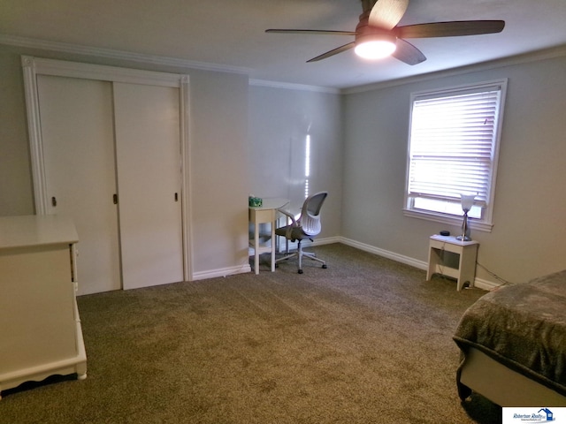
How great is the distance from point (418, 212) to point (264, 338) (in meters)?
2.75

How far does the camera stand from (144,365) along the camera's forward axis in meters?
2.46

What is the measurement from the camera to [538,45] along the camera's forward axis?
3.09m

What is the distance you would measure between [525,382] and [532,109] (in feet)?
8.88

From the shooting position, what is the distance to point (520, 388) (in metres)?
1.81

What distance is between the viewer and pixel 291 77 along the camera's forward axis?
179 inches

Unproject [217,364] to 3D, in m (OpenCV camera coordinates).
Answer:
(-0.44, 1.04, 2.48)

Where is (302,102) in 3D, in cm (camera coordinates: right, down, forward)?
(28, -157, 517)

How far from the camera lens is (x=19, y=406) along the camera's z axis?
2.04m

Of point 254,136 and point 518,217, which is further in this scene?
point 254,136

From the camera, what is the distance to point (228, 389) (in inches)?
87.1

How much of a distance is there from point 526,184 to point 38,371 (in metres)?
4.24

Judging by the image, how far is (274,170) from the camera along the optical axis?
16.6 feet

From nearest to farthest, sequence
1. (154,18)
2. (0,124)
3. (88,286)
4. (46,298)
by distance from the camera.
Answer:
(46,298) → (154,18) → (0,124) → (88,286)

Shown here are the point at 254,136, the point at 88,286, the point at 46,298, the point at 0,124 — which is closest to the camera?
the point at 46,298

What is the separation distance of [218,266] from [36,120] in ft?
7.49

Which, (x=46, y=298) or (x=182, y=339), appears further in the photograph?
(x=182, y=339)

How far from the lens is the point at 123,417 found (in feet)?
6.47

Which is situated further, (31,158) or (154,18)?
(31,158)

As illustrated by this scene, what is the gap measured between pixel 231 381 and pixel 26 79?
303 centimetres

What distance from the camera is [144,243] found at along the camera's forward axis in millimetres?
3854

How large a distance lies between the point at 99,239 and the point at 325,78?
10.6 ft

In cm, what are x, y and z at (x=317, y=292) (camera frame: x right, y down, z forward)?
(36, 84, 378)
